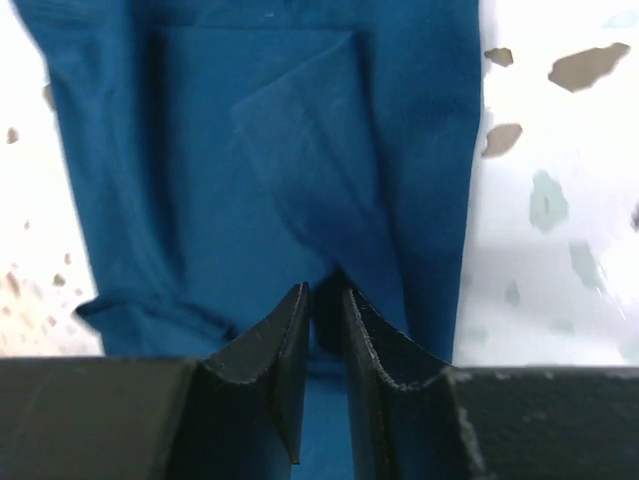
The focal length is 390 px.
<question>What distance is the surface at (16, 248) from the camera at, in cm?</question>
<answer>31.3 centimetres.</answer>
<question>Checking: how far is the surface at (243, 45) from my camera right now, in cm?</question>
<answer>15.8 centimetres.</answer>
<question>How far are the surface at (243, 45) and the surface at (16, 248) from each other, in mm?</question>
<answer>279 millimetres.</answer>
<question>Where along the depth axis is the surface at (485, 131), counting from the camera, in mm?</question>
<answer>131 millimetres.</answer>
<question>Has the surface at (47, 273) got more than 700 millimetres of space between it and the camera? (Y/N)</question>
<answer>N.</answer>
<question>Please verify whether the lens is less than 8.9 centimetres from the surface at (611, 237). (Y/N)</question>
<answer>N.</answer>
